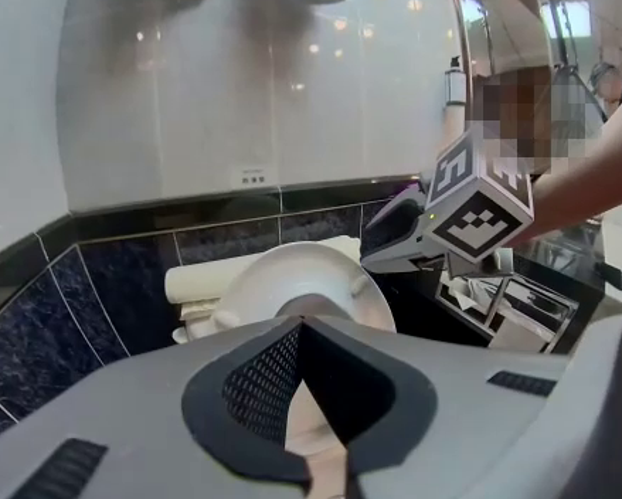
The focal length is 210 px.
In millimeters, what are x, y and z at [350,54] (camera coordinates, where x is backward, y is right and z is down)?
(-373, 102, -450)

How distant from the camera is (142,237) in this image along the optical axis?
37.6cm

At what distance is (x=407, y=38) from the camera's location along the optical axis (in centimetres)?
40.0

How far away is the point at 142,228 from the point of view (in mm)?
368

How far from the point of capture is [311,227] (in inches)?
20.65

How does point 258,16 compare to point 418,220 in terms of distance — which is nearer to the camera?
point 418,220

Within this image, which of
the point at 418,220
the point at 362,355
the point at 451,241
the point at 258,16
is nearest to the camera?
the point at 362,355

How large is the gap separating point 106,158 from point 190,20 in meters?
0.316

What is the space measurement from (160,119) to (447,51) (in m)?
0.870

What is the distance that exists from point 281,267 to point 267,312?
2.66 inches

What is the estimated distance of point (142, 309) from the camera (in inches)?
17.35

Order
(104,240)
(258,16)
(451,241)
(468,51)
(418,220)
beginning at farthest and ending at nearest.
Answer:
(468,51)
(104,240)
(258,16)
(418,220)
(451,241)

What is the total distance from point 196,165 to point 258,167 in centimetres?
12.7

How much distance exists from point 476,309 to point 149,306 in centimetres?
77.1

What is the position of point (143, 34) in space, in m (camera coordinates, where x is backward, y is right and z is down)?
(-0.204, -0.314, -0.384)

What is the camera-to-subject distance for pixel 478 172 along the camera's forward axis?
0.119 meters

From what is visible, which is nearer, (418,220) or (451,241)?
(451,241)

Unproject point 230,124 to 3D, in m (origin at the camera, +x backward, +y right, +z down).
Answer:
(-0.353, -0.158, -0.241)

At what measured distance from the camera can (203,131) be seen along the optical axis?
1.112 ft

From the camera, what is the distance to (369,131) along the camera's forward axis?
1.566 ft

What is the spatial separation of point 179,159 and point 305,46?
14.26 inches

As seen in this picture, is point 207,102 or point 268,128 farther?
point 268,128

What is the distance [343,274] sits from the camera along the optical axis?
1.136 feet
